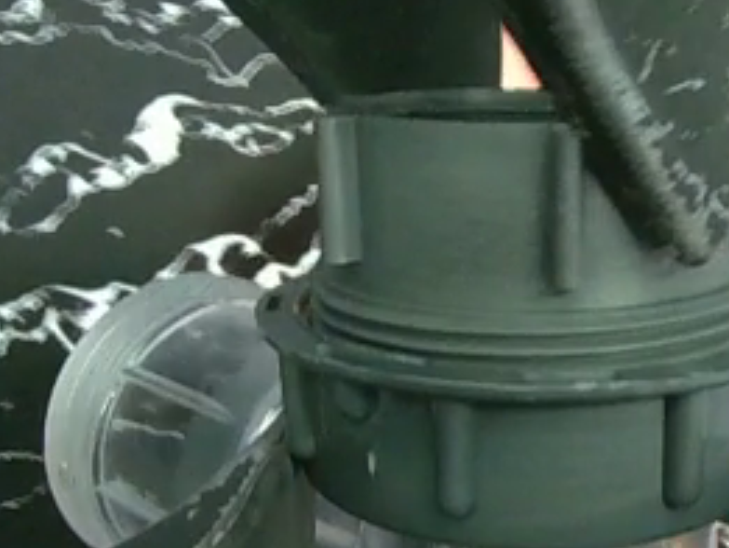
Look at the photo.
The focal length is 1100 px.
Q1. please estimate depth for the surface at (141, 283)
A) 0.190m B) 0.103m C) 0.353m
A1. C

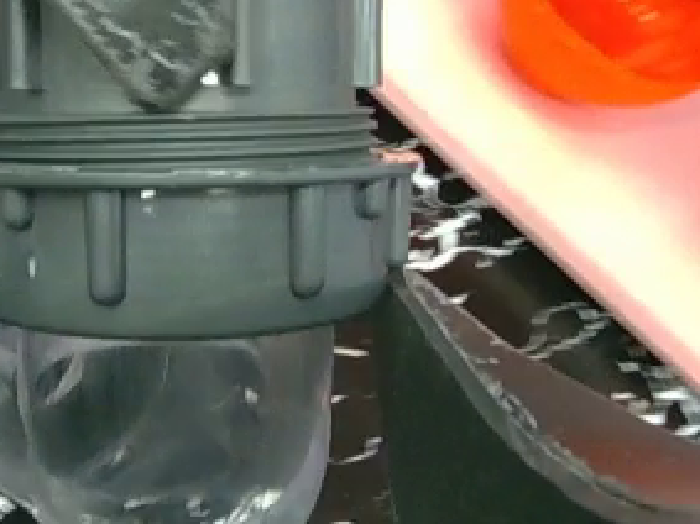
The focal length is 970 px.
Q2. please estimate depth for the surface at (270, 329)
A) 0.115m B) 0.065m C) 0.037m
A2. A

